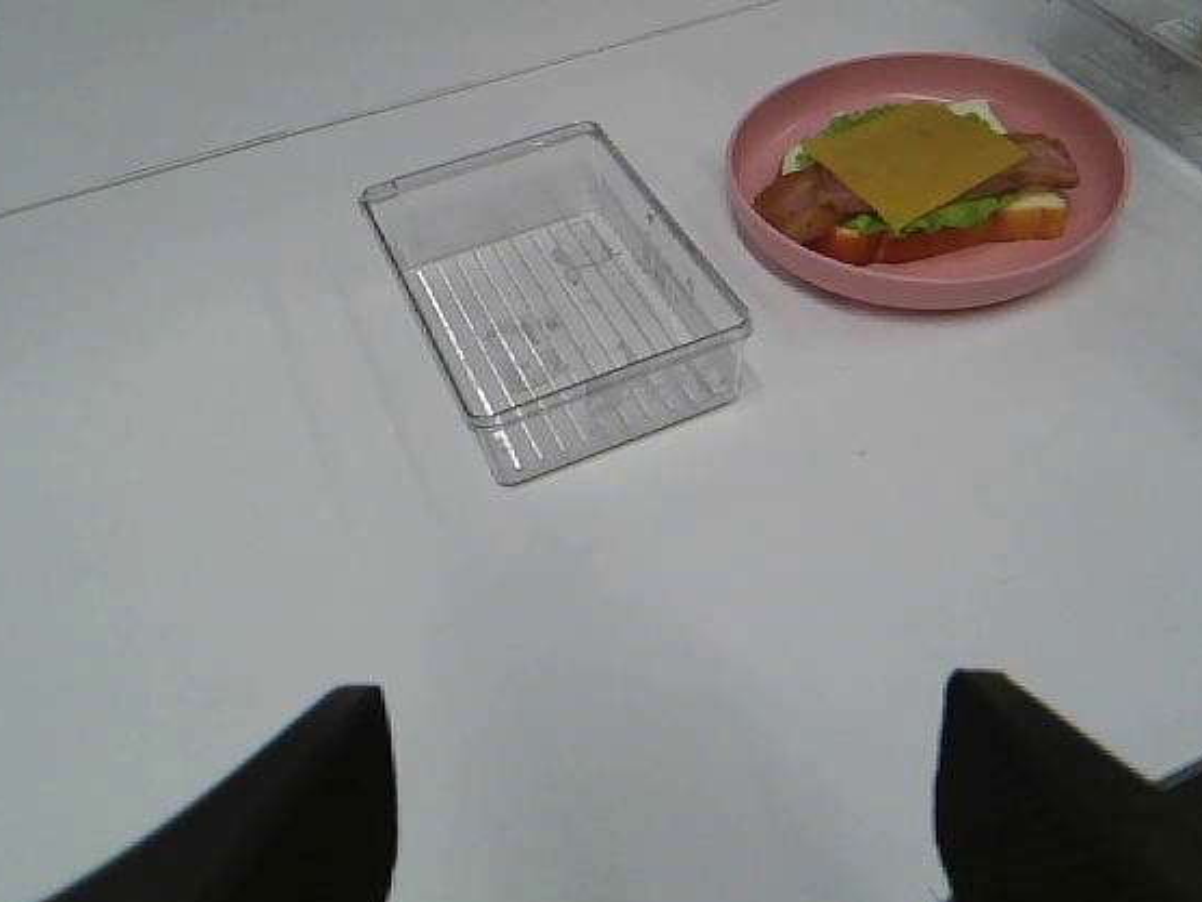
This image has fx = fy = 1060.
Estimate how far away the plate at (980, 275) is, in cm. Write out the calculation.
Physical span ≈ 20.4 cm
Edge pixels: (729, 181), (1127, 181)
Span in the image = 1127 - 729 = 398 px
Distance = focal length * physical span / span in the image = 1060 * 20.4 / 398 = 54.3 cm
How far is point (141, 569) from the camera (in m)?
0.456
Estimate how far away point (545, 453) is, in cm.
47.2
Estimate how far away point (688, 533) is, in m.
0.452
